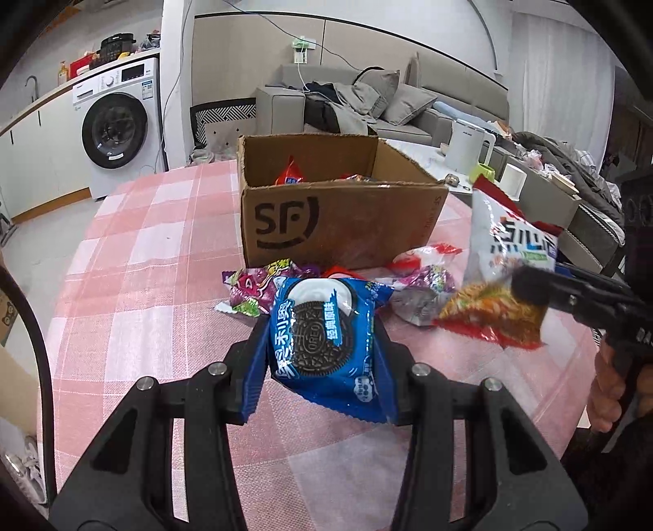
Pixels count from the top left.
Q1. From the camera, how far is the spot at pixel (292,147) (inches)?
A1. The camera is 12.2 in from the spot at pixel (292,147).

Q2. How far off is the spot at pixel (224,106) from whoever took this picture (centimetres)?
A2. 168.9 cm.

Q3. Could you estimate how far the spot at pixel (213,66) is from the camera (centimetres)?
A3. The spot at pixel (213,66) sits about 144.6 cm away.

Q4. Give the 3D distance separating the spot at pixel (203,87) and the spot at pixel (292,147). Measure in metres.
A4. 1.954 m

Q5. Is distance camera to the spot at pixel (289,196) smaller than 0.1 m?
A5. No

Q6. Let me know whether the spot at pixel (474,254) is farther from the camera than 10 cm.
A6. Yes

